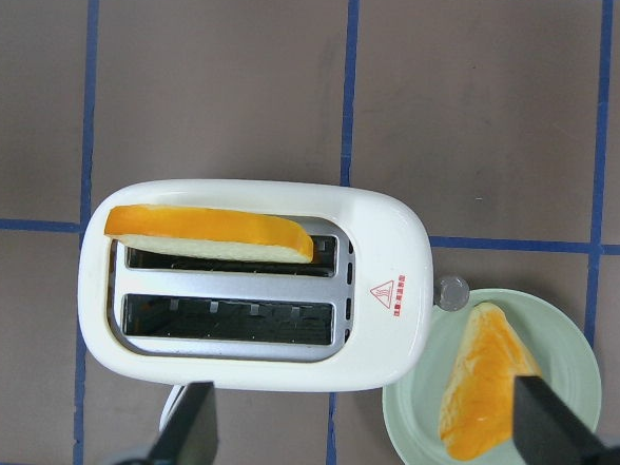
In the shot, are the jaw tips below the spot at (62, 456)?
no
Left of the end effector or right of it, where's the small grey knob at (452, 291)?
right
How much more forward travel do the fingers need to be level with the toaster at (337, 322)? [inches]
5.5
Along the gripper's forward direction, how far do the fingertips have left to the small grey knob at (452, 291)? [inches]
6.4
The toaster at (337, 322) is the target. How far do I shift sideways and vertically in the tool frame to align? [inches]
left by 0.2 and down by 1.0
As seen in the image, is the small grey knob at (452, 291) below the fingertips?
no
